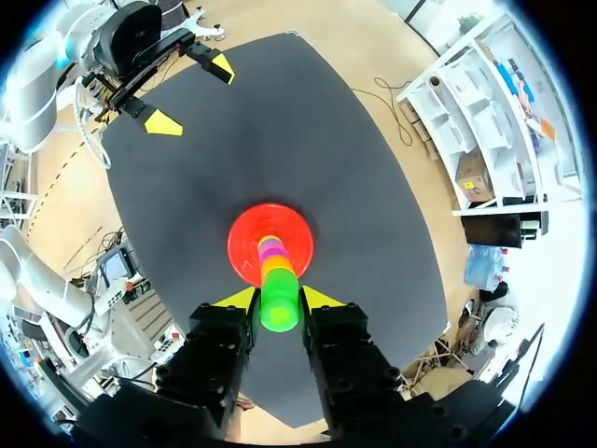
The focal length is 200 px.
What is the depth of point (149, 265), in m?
0.37
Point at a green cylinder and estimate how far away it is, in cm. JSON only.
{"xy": [278, 313], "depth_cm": 10.6}
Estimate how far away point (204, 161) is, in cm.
38.5
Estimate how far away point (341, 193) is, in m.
0.42
